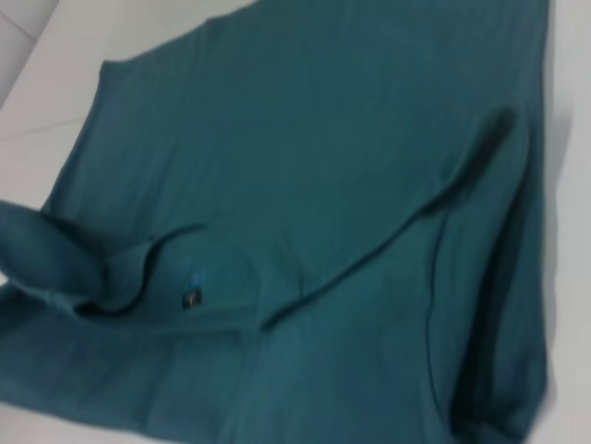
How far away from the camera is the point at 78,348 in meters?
0.455

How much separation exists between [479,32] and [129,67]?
44.3 cm

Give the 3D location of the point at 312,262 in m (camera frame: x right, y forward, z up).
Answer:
(0.008, 0.371, -0.025)

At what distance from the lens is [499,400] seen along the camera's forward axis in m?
0.270

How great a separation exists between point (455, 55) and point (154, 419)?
325mm

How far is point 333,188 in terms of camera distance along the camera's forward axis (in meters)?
0.397

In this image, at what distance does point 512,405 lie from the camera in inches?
10.47

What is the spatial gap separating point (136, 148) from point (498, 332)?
1.386 ft

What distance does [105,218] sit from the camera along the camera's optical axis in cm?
54.7

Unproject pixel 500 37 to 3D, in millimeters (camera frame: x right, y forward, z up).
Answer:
(134, 379, 126)

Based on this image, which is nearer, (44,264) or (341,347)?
(341,347)

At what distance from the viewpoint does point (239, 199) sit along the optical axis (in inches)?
17.63

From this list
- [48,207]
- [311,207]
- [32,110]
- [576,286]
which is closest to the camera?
[576,286]

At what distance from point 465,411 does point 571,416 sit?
48 mm

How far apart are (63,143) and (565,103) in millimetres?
584

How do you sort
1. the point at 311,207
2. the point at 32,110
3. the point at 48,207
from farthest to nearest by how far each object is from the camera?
the point at 32,110 → the point at 48,207 → the point at 311,207

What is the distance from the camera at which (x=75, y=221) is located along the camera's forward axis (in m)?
0.576

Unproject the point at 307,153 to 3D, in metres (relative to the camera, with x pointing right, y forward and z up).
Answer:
(0.005, 0.430, 0.055)

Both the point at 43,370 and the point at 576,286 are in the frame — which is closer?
the point at 576,286

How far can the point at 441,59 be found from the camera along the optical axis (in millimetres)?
399

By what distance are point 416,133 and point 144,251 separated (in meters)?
0.247

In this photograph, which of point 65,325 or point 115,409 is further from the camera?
point 65,325

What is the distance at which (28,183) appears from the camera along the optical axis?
707mm
